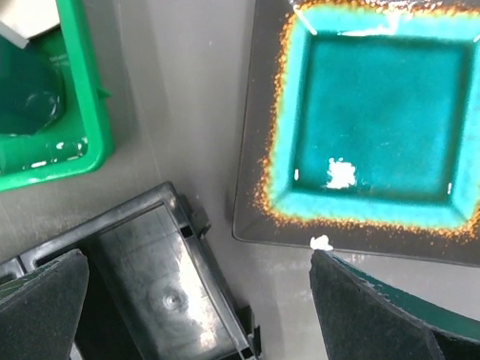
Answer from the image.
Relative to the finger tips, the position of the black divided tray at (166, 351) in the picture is lower.
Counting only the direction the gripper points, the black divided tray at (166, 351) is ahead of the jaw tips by 3.4 centimetres.
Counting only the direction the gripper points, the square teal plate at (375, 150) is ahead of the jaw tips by 13.9 centimetres.
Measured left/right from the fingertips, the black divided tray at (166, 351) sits 3.3 centimetres left.
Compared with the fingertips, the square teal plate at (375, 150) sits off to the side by 13.5 centimetres right.
